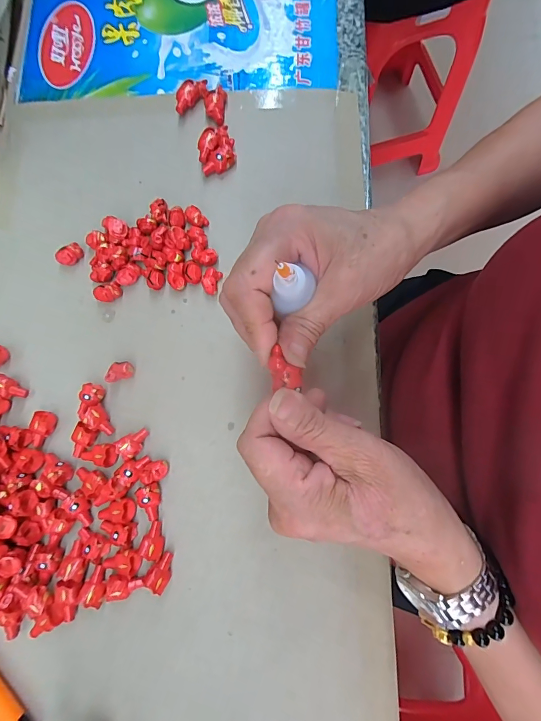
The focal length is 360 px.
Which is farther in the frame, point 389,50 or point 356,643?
point 389,50

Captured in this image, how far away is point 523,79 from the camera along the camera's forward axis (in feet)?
3.88

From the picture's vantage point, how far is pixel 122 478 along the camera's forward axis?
261 mm

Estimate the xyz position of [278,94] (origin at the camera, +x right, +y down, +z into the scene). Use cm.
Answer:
(0.7, -24.0, 32.7)

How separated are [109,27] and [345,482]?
456 millimetres

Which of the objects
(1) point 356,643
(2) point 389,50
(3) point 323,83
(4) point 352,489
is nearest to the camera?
(4) point 352,489

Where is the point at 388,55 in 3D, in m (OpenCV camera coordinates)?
(0.248, -0.643, 0.762)

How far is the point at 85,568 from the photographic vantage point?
25.5 centimetres

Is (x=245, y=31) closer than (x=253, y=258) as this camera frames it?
No

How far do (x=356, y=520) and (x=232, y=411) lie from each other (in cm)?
13.8

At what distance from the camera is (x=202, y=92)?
322mm

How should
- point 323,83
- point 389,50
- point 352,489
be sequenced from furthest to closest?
point 389,50
point 323,83
point 352,489

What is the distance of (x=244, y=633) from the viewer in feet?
0.82

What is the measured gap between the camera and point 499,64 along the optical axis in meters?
1.16

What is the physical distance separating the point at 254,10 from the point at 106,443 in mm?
416

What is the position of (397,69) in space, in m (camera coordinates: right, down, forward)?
(0.385, -0.884, 1.100)

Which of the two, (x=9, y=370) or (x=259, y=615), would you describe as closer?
(x=259, y=615)

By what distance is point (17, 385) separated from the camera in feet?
0.94

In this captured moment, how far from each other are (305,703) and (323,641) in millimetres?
38

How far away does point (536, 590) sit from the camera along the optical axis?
6.65 inches

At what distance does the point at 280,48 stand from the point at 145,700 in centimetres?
53.6

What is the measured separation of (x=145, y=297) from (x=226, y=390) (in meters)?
0.10

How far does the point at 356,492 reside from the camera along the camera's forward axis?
0.17 meters
